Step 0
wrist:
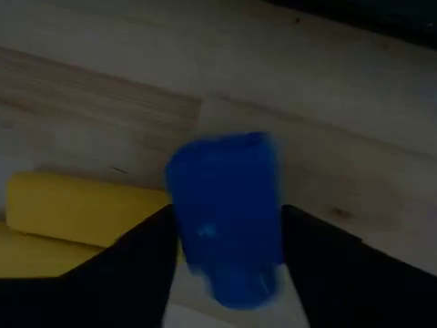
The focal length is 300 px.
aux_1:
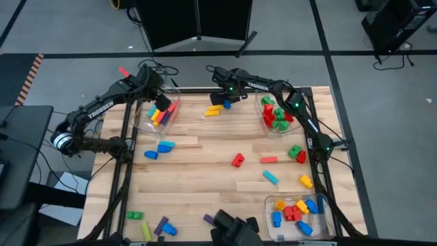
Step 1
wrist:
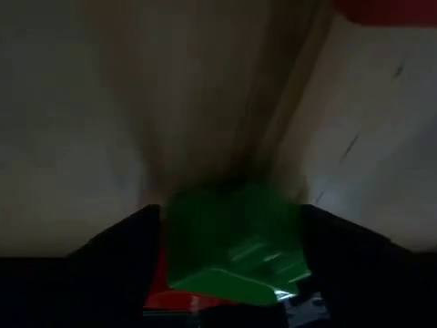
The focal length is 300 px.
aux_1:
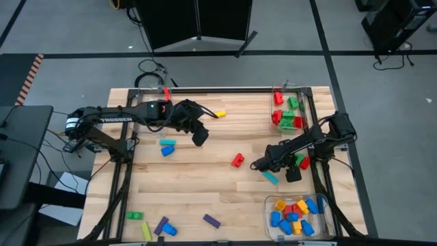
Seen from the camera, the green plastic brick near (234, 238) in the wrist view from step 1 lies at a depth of nine centimetres.
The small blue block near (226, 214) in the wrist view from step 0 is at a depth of nine centimetres.
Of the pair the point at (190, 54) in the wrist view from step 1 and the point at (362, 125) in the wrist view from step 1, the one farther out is the point at (362, 125) in the wrist view from step 1.
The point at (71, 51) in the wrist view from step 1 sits six centimetres from the camera.
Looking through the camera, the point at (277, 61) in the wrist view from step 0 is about eleven centimetres away.
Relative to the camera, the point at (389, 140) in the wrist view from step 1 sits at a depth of ten centimetres.
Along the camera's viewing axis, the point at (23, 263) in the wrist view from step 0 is twelve centimetres out.
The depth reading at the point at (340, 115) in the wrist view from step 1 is eight centimetres.
